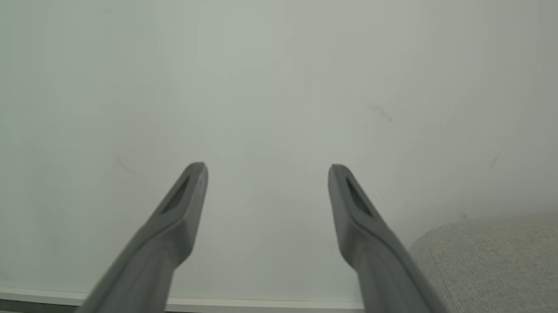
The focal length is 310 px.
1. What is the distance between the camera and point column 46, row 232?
~59.0 cm.
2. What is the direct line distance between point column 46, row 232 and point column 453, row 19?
~78.4 cm.
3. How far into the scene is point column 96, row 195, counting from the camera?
~54.3 cm.
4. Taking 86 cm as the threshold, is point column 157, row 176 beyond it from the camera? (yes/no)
No.
